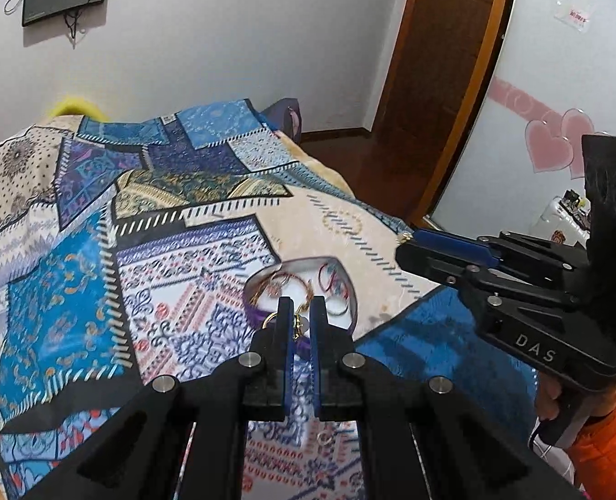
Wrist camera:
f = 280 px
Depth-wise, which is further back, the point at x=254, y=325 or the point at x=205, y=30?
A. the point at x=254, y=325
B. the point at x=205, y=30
B
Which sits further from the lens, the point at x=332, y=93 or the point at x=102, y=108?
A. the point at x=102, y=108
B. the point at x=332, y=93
B
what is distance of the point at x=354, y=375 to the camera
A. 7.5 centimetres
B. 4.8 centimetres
A
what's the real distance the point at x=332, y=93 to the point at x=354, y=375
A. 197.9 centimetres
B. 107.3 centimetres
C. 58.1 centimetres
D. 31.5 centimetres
A
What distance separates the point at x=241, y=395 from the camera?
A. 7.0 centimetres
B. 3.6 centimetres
A
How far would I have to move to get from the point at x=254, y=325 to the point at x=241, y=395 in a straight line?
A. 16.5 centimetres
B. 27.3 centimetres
A
